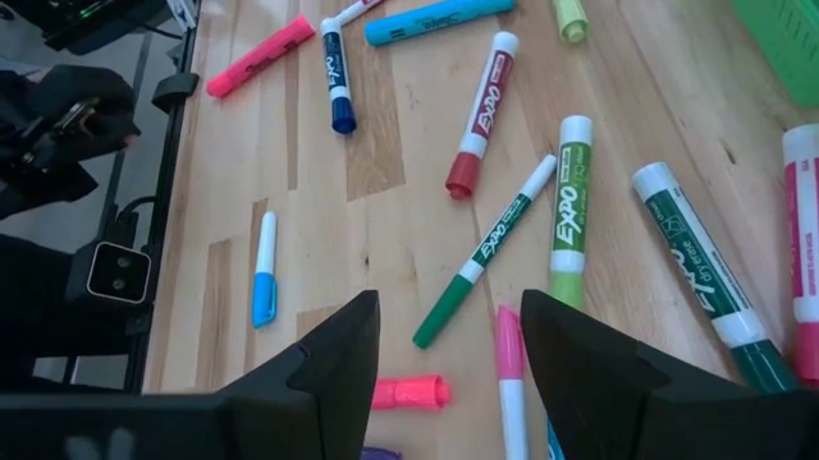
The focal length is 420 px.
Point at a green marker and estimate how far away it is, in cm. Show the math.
Location: (470, 272)
Edges: (418, 345), (553, 156)
Size in the image = √((553 − 418)² + (345 − 156)²) = 232 px
Physical size ≈ 13.4 cm
Distance = focal length × physical size / size in the image = 420 × 13.4 / 232 = 24.3 cm
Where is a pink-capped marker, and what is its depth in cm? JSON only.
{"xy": [507, 337], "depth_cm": 21.4}
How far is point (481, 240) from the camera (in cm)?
24.8
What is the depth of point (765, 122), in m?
0.213
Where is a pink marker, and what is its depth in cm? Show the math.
Location: (297, 31)
Edges: (209, 92), (309, 23)
Size in the image = √((309 − 209)² + (92 − 23)²) = 121 px
Physical size ≈ 11.5 cm
Distance = focal length × physical size / size in the image = 420 × 11.5 / 121 = 39.9 cm
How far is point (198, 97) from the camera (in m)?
0.421
